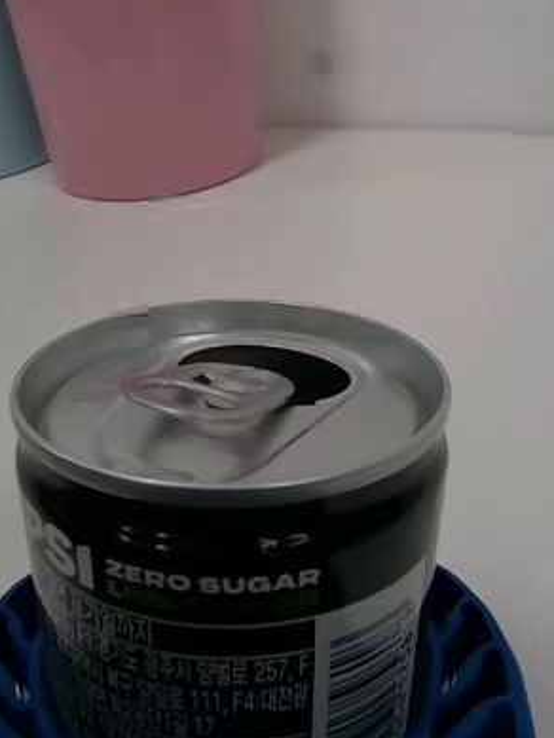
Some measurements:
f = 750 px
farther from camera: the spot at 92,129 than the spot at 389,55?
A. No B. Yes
A.
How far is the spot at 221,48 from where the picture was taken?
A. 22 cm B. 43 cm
B.
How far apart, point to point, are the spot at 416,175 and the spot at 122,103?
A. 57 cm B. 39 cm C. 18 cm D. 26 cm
C.
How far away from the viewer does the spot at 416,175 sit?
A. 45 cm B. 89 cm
A.
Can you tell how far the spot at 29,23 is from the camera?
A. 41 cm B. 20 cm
A.
